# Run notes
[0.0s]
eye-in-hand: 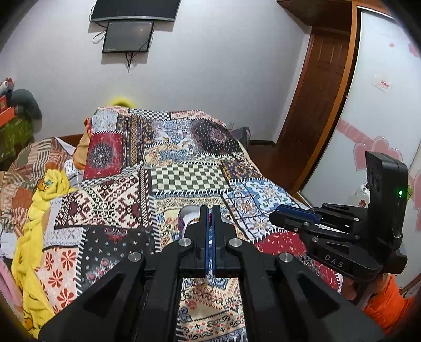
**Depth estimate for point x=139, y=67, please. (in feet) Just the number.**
3.6

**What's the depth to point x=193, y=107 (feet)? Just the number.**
5.1

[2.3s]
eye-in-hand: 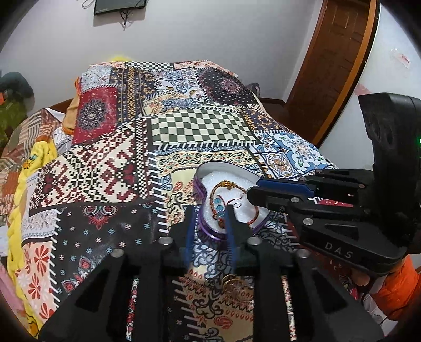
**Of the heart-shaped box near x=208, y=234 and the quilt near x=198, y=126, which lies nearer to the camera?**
heart-shaped box

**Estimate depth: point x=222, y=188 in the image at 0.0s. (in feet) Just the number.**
1.4

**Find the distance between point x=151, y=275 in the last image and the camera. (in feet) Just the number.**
0.2

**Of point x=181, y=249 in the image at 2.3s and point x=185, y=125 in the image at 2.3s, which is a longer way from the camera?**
point x=185, y=125 in the image at 2.3s

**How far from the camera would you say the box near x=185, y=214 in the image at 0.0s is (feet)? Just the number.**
0.9

